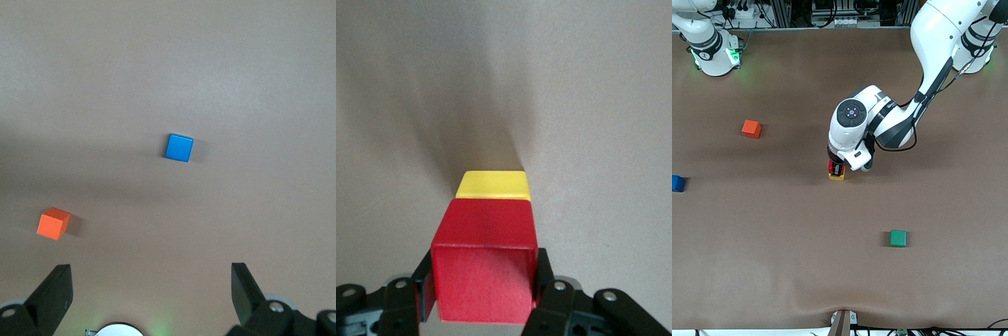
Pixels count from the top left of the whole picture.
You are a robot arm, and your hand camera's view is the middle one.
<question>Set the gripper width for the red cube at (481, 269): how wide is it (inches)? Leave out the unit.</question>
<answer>1.9</answer>
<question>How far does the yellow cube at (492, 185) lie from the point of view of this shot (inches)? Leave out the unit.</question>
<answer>7.4</answer>
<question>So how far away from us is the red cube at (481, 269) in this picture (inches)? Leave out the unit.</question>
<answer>4.9</answer>
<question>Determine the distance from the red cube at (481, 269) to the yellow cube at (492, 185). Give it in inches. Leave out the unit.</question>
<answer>2.9</answer>
